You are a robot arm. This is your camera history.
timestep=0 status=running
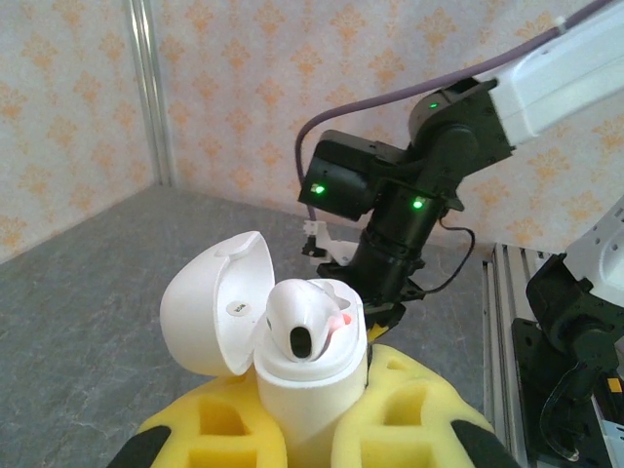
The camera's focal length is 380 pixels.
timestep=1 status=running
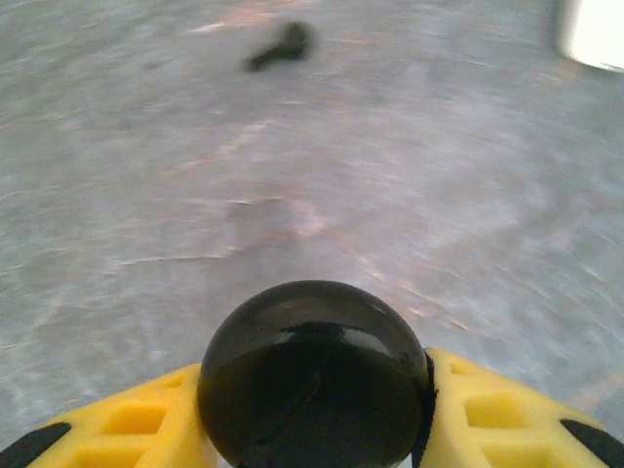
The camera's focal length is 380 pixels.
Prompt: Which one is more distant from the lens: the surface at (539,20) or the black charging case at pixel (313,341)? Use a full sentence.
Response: Of the surface at (539,20) and the black charging case at pixel (313,341), the one with the larger depth is the surface at (539,20).

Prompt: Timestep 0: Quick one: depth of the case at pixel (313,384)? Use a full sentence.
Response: The distance between the lens and the case at pixel (313,384) is 6.2 cm.

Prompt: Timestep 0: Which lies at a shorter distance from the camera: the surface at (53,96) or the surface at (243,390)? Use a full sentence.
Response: In the comparison between the surface at (53,96) and the surface at (243,390), the closer to the camera is the surface at (243,390).

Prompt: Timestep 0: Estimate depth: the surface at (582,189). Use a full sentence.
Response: The surface at (582,189) appears at a camera distance of 61.4 cm.

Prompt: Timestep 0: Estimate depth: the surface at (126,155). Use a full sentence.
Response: The surface at (126,155) is at a depth of 80.0 cm.

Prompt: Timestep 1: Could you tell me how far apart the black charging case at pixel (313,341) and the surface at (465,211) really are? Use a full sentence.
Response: The 3D distance between the black charging case at pixel (313,341) and the surface at (465,211) comes to 14.9 cm.

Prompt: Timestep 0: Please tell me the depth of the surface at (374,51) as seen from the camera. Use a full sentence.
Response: The depth of the surface at (374,51) is 63.1 cm.

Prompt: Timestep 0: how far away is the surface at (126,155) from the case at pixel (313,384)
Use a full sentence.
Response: The 3D distance between the case at pixel (313,384) and the surface at (126,155) comes to 85.2 cm.

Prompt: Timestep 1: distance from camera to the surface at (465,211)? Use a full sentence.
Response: The surface at (465,211) has a depth from the camera of 19.1 cm.

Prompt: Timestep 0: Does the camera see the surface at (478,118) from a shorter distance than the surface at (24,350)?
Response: Yes

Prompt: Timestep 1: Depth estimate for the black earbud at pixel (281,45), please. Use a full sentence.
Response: The black earbud at pixel (281,45) appears at a camera distance of 17.4 cm.

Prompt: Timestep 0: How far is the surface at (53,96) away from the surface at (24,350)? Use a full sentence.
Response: The distance separating the surface at (53,96) and the surface at (24,350) is roughly 41.8 cm.

